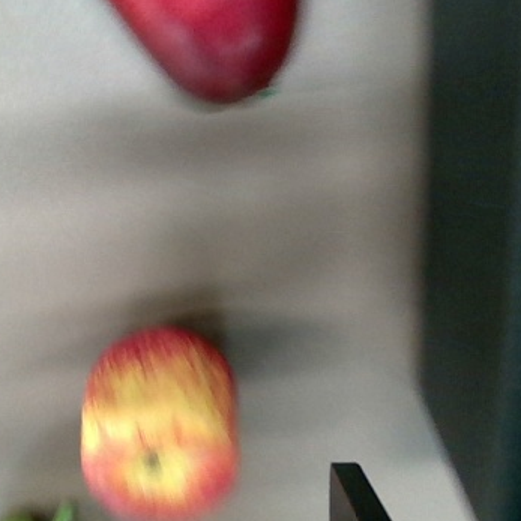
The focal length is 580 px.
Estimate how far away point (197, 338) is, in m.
0.26
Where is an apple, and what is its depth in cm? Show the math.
Position in the image: (158, 421)
Opposite edges: (81, 426), (236, 426)
Apparent size = 236 - 81 = 155 px
True size ≈ 6.0 cm
Distance from the camera = focal length * true size / apparent size = 580 * 6.0 / 155 = 22.5 cm
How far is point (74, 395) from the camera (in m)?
0.29
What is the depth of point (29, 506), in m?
0.31
